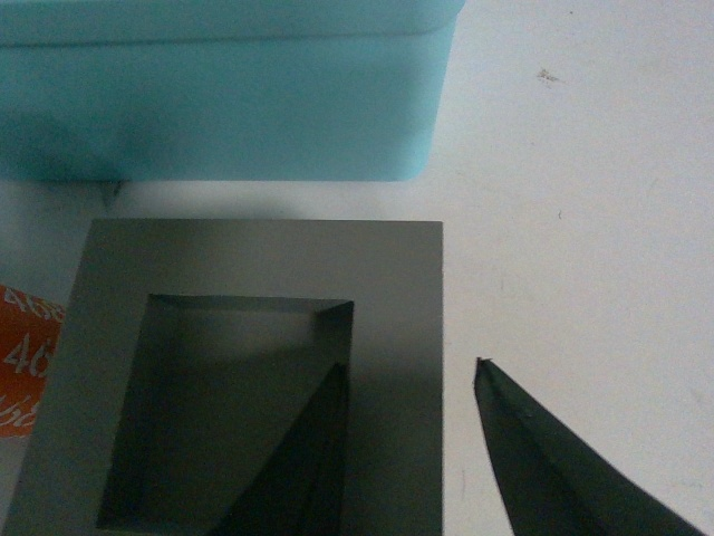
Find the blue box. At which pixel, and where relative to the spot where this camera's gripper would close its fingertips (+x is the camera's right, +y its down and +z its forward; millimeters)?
(224, 112), offset (-55, -80, 58)

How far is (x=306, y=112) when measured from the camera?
0.156 m

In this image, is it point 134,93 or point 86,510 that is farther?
point 134,93

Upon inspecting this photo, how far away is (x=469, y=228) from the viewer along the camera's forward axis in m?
0.192

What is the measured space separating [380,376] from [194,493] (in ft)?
0.162

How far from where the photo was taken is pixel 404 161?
0.186 m

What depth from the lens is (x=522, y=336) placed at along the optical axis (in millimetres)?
176

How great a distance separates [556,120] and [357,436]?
0.181 m

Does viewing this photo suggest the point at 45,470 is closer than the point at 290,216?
Yes

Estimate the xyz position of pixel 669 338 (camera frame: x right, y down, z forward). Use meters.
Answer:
(0.121, 0.025, 0.170)

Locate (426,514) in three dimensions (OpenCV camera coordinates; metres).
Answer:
(0.013, 0.045, 0.083)

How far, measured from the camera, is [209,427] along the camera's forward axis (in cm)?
10.2

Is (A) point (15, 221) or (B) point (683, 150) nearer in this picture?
(B) point (683, 150)

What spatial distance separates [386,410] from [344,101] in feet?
0.342

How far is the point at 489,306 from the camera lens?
0.594 feet

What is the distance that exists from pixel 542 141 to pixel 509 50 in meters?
0.054

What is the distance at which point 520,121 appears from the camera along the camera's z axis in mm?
206

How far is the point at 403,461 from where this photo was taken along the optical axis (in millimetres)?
87
